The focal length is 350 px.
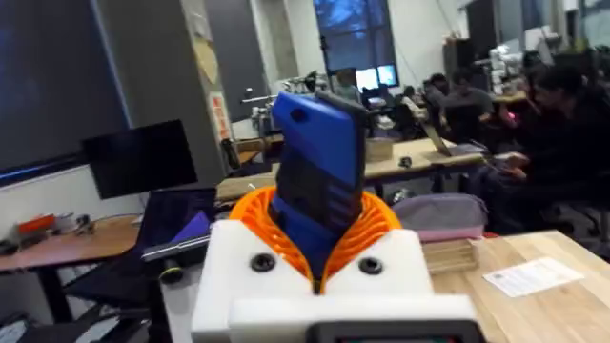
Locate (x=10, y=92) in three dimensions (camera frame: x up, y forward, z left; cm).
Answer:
(44.7, 211.7, 181.8)

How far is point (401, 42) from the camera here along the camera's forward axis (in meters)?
6.183

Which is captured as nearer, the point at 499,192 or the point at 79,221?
the point at 79,221

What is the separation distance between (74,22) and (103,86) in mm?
519

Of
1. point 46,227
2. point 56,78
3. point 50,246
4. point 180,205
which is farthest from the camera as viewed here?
point 56,78

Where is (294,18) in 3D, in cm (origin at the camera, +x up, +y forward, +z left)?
(267.1, 629.1, 25.8)

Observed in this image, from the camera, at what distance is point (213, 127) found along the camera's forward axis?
3195 millimetres

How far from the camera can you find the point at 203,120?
317.6cm

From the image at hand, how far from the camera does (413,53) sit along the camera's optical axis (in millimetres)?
6198

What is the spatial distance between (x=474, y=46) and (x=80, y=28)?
5.477m

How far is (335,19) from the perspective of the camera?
20.369 ft

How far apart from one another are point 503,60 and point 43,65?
544.7 cm

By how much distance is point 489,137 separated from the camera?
395.7cm

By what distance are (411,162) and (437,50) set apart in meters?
4.592

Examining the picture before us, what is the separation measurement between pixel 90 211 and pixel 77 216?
18.36 inches

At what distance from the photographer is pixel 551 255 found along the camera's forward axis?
0.782 meters

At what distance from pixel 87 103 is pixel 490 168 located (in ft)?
10.053

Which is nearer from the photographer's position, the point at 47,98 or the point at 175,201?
the point at 175,201

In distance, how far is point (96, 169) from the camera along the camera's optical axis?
6.403ft

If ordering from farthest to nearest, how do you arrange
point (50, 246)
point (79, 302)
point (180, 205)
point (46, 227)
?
point (79, 302)
point (46, 227)
point (50, 246)
point (180, 205)

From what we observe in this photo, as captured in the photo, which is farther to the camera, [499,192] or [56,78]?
[56,78]

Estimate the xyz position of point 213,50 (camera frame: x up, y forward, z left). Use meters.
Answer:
(1.149, 3.468, 0.957)

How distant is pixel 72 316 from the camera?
2.112 metres
